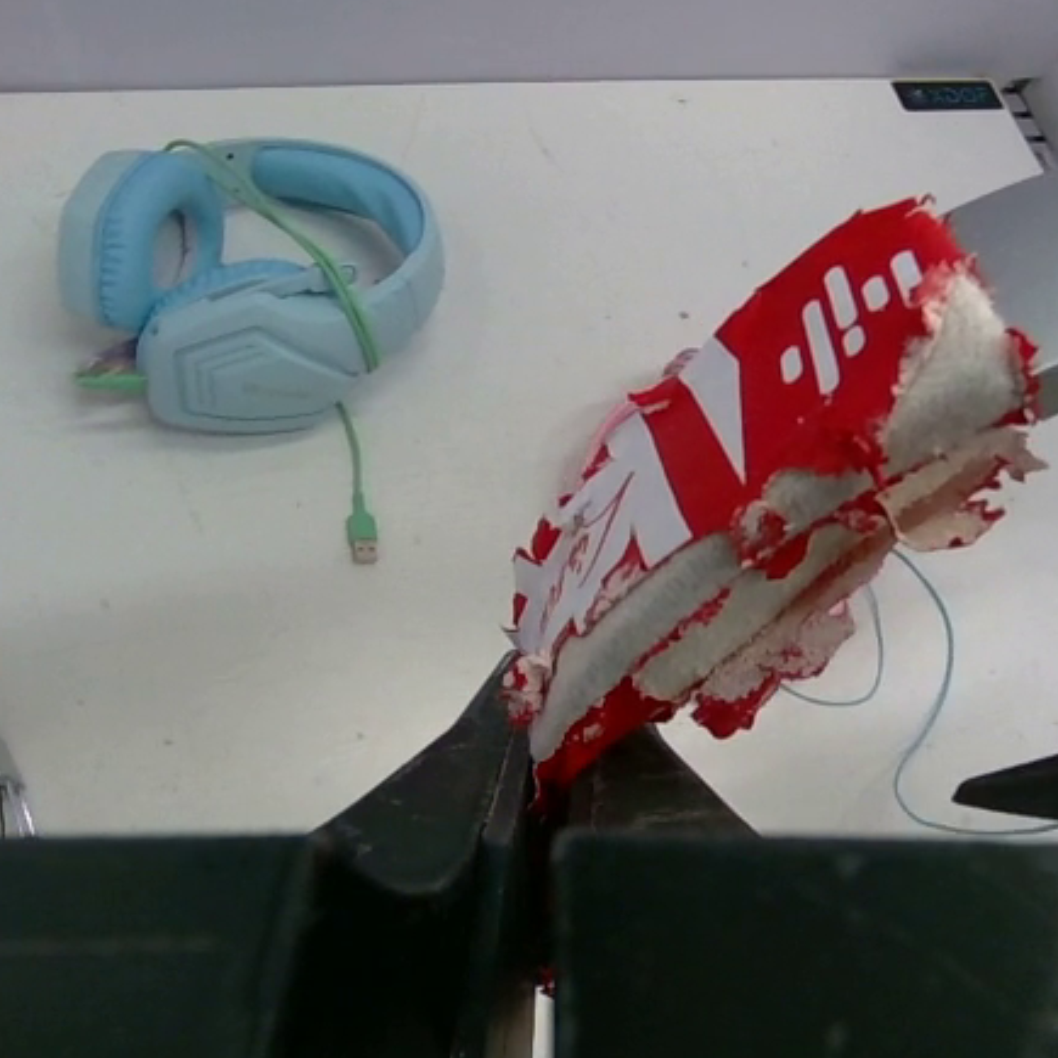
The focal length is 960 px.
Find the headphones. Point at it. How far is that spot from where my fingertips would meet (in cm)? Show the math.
Where the fingertips would meet: pixel (572, 676), depth ≈ 14.9 cm
Headphones: pixel (249, 346), depth ≈ 49.0 cm
Ahead = object depth − fingertip depth = 49.0 − 14.9 = 34.1 cm
Right of the fingertips ≈ -17.9 cm
Down from the fingertips ≈ -13.1 cm
Straight-line distance = √(ahead² + right² + down²) = √(34.1² + (-17.9)² + (-13.1)²) = 40.7 cm
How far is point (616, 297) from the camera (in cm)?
65.7
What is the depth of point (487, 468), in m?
0.583
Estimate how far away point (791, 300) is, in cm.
8.1
